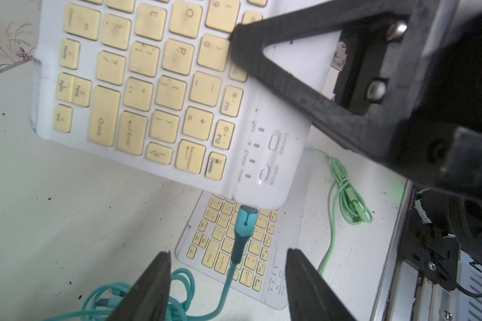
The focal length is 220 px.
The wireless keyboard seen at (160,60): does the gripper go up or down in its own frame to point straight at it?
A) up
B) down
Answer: A
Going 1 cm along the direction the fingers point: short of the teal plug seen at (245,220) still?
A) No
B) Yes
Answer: B
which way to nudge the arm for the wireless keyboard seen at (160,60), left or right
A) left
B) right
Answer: A
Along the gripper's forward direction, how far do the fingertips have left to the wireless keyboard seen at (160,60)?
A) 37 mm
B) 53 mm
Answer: B
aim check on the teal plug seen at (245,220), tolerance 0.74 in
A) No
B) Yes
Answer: B
